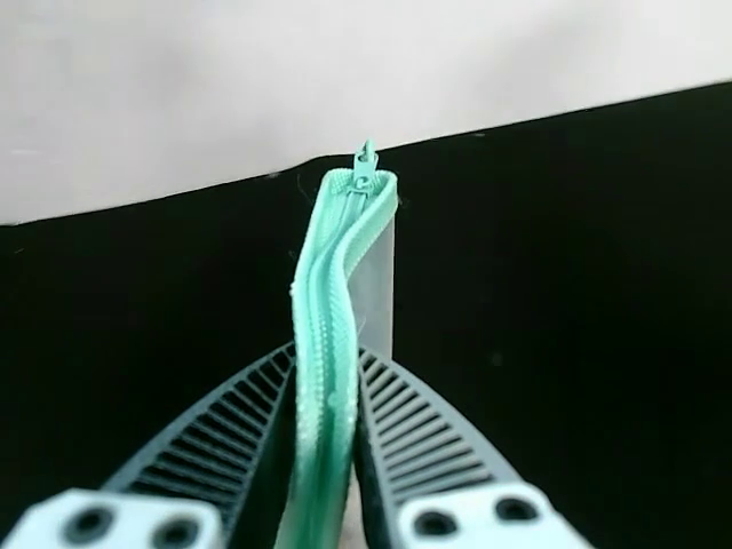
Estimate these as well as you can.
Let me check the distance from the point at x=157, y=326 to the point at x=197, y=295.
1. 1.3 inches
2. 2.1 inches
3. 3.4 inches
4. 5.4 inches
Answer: 1
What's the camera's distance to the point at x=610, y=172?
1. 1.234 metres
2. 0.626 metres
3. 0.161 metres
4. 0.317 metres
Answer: 4
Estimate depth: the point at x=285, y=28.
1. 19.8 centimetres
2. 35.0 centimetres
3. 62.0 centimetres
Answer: 2
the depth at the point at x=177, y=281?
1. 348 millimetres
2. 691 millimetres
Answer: 1
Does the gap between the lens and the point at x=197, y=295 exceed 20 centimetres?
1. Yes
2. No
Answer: 1
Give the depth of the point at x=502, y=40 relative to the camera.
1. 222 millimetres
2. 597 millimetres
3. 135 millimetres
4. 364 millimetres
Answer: 4
